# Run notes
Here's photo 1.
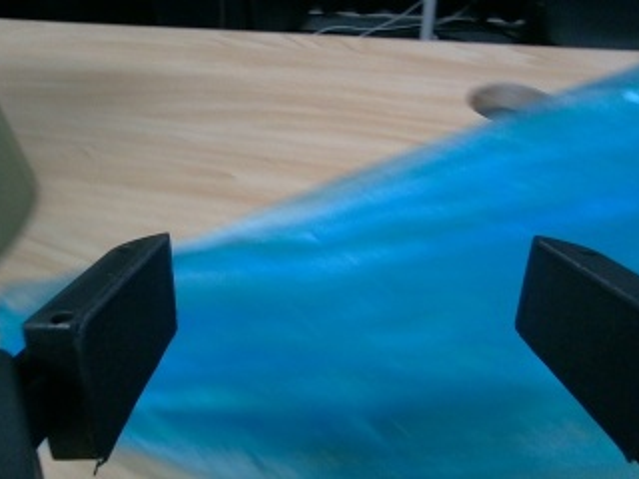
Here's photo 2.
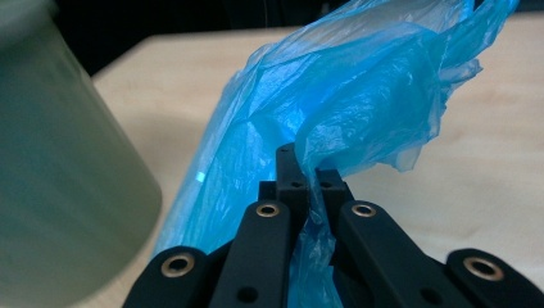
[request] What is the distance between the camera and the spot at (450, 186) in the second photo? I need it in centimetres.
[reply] 22.5
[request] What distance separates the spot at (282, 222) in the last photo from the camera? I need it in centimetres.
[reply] 6.9
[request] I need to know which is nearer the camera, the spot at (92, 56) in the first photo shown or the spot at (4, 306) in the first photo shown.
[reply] spot at (4, 306) in the first photo shown
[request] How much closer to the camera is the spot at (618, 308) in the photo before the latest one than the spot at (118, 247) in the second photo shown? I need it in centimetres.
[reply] 16.5
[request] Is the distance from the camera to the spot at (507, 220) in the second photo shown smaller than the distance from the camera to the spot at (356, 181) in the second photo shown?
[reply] Yes.
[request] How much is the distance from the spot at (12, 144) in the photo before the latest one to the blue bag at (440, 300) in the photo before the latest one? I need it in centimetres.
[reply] 21.8
